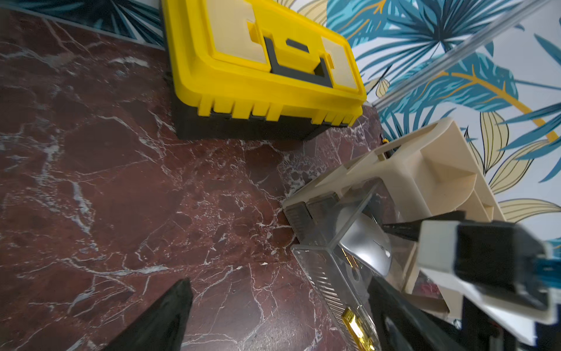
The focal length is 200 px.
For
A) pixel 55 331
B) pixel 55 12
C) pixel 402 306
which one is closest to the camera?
pixel 402 306

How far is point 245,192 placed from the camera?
1.277 ft

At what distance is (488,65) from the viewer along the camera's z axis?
0.598m

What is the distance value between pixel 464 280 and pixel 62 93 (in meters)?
0.468

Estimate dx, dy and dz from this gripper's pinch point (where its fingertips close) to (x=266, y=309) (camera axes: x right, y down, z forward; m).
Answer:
(-0.024, 0.174, 0.254)

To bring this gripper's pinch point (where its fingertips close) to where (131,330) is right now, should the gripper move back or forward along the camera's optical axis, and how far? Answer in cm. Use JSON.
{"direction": "back", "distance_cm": 3.2}

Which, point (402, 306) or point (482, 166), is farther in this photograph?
point (482, 166)

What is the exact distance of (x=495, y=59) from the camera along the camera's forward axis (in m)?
0.585

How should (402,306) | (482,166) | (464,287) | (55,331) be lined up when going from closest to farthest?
1. (402,306)
2. (464,287)
3. (55,331)
4. (482,166)

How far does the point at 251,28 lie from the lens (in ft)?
0.899

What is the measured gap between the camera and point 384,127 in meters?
0.861

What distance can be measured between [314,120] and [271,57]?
0.414ft

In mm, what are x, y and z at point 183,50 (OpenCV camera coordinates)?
(-109, -131, 221)

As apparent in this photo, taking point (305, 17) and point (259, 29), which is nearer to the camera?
point (259, 29)

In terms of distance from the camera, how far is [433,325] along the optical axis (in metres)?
0.065

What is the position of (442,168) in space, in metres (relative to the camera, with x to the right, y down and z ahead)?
(0.242, -0.008, 0.293)

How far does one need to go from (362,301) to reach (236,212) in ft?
0.808

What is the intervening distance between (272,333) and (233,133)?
0.340 m

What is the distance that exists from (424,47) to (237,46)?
656mm

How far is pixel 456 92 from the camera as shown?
0.660 metres

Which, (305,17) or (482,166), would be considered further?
(482,166)

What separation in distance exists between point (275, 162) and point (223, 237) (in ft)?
0.629

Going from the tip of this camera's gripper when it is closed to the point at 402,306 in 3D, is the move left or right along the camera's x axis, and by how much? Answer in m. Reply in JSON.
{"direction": "right", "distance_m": 0.045}

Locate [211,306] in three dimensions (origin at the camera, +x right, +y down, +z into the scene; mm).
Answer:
(-106, 191, 304)

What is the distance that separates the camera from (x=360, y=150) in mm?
671

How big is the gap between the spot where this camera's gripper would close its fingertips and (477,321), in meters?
0.157

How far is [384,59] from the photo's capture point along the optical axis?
613mm
